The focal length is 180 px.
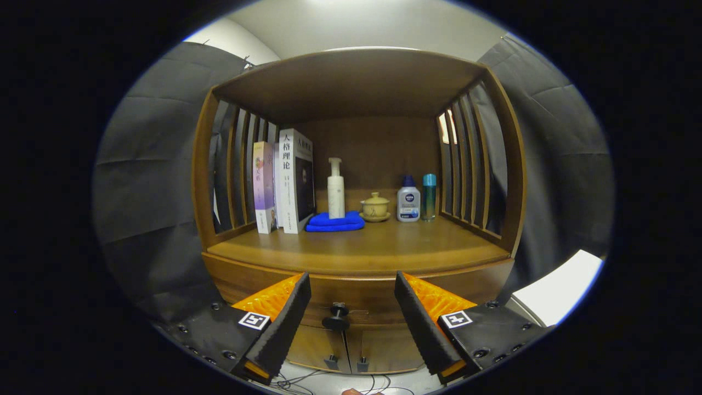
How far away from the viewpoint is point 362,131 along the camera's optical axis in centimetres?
52.0

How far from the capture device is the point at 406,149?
51.5 centimetres

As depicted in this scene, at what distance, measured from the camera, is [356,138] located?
524 mm

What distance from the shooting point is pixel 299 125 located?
1.733ft

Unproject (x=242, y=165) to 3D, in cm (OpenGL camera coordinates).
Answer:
(-26.4, 10.5, -35.5)

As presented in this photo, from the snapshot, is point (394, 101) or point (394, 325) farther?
point (394, 101)

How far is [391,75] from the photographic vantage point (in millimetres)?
258

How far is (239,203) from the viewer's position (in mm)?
364

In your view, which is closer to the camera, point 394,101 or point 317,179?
point 394,101

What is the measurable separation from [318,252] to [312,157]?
13.61 inches

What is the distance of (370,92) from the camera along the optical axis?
339 mm

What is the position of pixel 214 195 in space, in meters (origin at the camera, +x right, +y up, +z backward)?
(-0.701, 0.054, -0.693)

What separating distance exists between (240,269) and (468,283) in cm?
33.4

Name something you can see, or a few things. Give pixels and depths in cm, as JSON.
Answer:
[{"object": "folded blue cloth", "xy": [334, 222], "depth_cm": 39.7}, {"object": "white pump bottle", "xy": [335, 189], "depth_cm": 44.8}, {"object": "slim teal bottle", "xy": [429, 196], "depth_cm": 44.1}, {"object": "small lidded ceramic cup", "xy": [374, 207], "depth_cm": 45.5}, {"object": "blue cap", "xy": [408, 181], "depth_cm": 44.5}]

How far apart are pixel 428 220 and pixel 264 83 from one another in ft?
1.774

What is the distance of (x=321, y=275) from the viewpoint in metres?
0.211

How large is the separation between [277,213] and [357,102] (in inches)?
14.91

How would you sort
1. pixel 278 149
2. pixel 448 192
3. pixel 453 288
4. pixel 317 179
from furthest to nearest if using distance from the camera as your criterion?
1. pixel 317 179
2. pixel 448 192
3. pixel 278 149
4. pixel 453 288
